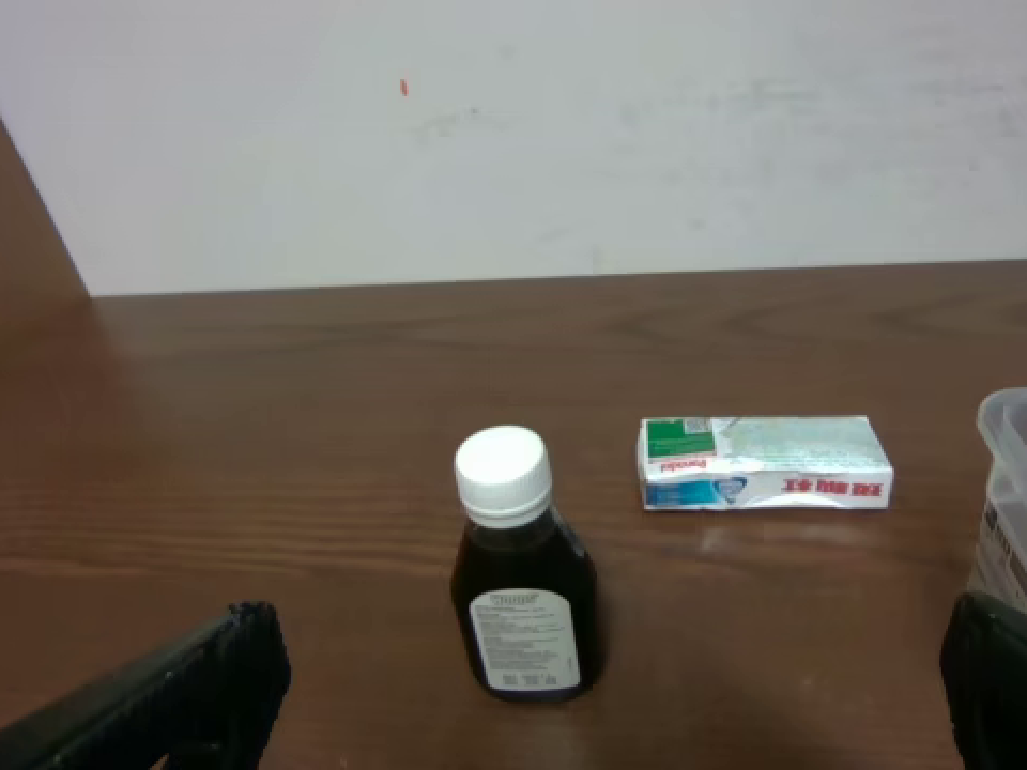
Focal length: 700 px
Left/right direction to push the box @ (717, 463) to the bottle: left.
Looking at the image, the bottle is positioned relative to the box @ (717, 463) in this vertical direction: down.
